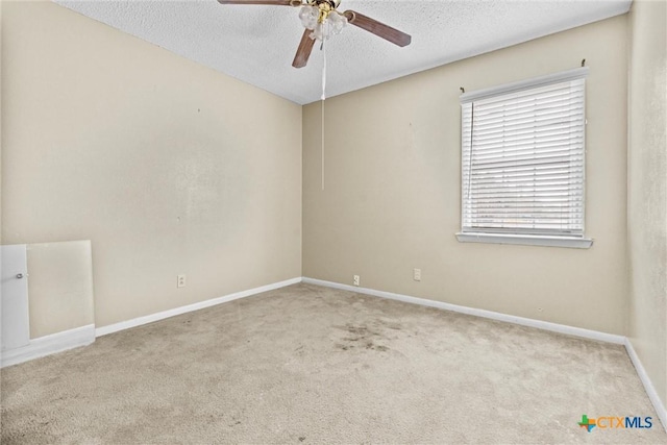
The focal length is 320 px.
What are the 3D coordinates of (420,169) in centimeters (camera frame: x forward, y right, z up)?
(350, 96, 59)

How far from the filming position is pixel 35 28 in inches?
89.5

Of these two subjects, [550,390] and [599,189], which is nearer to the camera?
[550,390]

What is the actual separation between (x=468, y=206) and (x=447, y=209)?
0.21m

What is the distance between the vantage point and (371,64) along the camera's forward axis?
3273 millimetres

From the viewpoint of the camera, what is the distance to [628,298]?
236 centimetres

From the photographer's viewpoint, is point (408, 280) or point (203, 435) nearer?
point (203, 435)

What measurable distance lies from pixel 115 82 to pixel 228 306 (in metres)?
2.33

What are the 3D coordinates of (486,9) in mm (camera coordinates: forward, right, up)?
(2396, 1160, 1615)

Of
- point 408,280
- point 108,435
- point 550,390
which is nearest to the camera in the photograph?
point 108,435

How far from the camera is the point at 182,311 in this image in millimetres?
3199

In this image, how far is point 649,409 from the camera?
65.3 inches

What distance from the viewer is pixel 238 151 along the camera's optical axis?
12.2 feet

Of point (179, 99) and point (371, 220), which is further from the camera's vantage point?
point (371, 220)

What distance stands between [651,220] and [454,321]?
165 centimetres

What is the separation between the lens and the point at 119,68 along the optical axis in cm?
270

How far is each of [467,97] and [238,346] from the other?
122 inches

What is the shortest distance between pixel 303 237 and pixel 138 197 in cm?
223

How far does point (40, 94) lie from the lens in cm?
230

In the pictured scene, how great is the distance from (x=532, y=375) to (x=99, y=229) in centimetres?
337

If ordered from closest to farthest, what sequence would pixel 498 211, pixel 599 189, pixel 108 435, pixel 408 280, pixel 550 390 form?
pixel 108 435 → pixel 550 390 → pixel 599 189 → pixel 498 211 → pixel 408 280

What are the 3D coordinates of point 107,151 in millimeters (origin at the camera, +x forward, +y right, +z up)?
(2646, -1892, 594)

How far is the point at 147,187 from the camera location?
9.56ft
